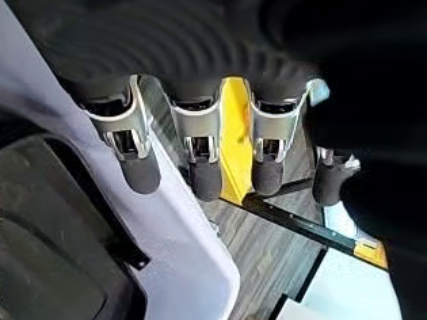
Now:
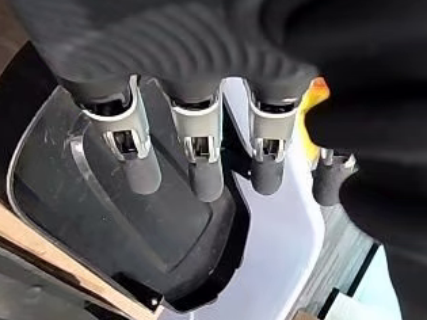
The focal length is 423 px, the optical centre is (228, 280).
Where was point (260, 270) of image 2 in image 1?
out of view
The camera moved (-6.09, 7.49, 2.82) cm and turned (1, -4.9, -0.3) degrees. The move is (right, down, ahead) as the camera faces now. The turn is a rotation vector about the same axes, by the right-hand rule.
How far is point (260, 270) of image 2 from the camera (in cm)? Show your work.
In image 1: out of view, so can't triangulate
Estimated depth ≈ 45.9 cm
